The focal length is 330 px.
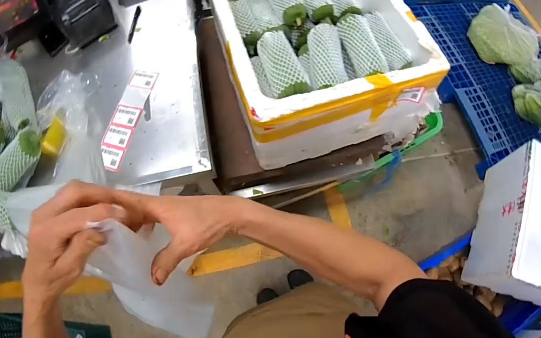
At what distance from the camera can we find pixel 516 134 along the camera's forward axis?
4.440 feet

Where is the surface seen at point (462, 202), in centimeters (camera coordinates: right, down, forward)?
(93.8, 18.1, 139.7)

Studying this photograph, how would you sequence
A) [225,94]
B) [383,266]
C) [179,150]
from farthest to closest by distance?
[225,94] > [179,150] > [383,266]

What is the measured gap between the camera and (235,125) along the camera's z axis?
907 millimetres

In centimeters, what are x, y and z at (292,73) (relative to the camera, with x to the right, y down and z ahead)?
(4.6, -20.2, 66.7)

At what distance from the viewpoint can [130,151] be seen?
2.208 feet

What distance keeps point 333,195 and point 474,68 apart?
109.9 cm

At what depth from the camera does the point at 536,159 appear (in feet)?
2.394

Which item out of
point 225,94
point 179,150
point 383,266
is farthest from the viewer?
point 225,94

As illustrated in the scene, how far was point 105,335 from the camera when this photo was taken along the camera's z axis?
1193 mm

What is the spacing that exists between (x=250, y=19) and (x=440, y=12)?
4.825 ft

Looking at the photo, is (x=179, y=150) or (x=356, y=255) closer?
(x=356, y=255)

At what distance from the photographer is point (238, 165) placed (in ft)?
2.788

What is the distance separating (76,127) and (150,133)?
188 millimetres

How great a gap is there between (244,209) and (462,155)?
1.530 meters

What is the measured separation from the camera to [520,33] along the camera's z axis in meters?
1.361

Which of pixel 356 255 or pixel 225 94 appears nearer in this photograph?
pixel 356 255

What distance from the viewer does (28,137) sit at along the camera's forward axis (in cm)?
56.9

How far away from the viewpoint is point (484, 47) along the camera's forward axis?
144.9 centimetres

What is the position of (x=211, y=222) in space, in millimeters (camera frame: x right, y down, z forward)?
(-60, 54, 323)

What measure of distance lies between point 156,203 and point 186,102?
412 mm

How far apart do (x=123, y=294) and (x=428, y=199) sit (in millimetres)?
1319
